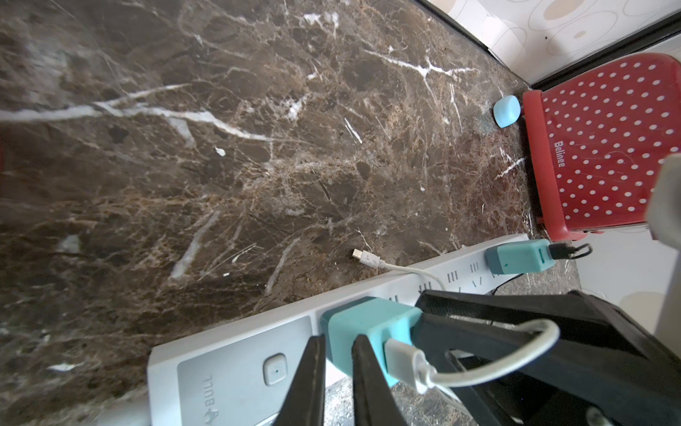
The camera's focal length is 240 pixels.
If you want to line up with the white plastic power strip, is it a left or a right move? left
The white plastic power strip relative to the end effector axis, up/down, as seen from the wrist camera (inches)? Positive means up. -1.0
